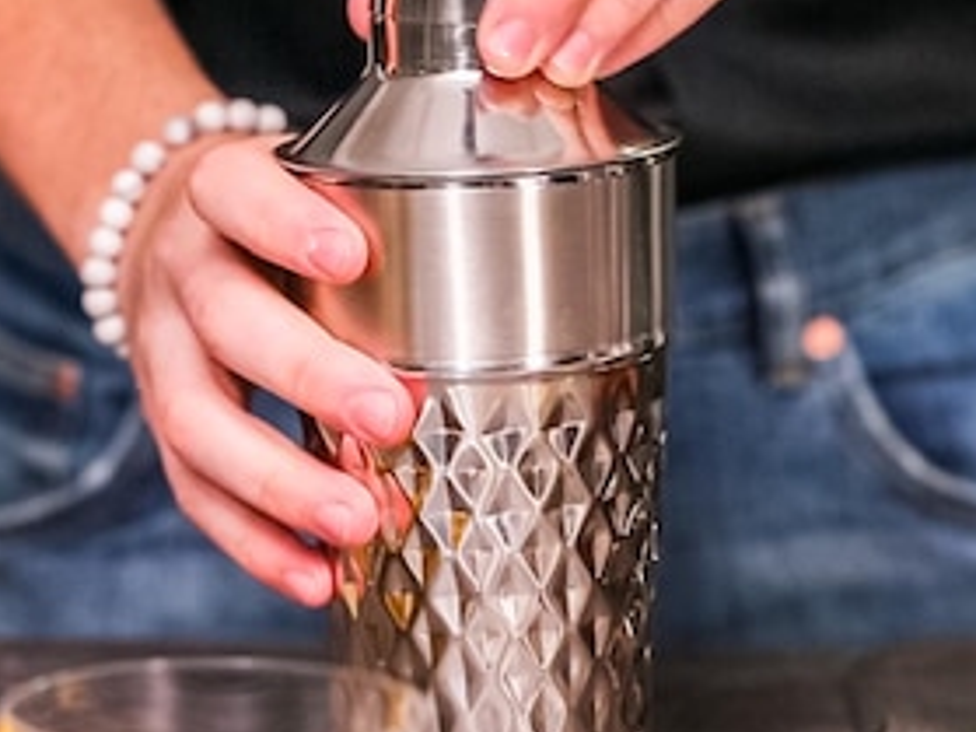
estimated depth of the white beaded bracelet at [134, 190]:
1344 mm.
the stainless steel cocktail shaker at [505, 380] z-depth:
1178 mm.
